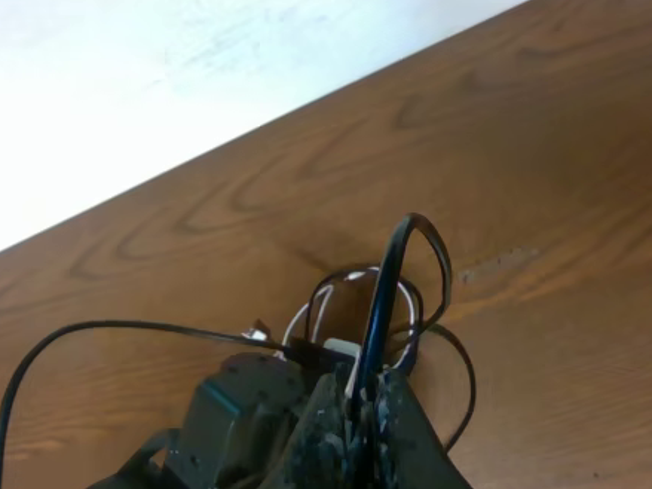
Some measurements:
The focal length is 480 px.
[request] What's the distance from my viewpoint to the spot at (474, 300)? Use a full sentence.
[reply] From the viewpoint of this photo, the spot at (474, 300) is 49 cm away.
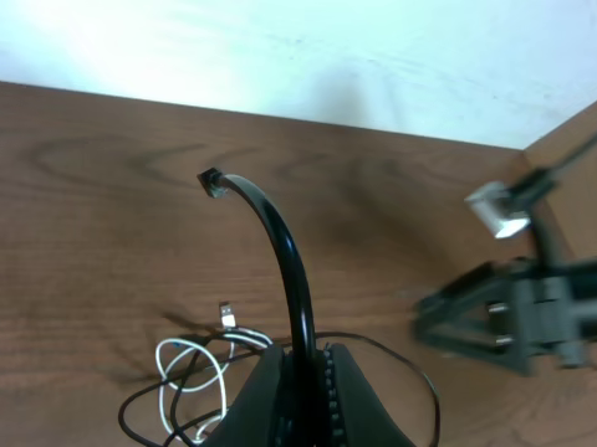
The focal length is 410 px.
[request] What's the distance from my viewpoint to the spot at (66, 61)? Use a full sentence.
[reply] From the viewpoint of this photo, the spot at (66, 61) is 47 cm away.
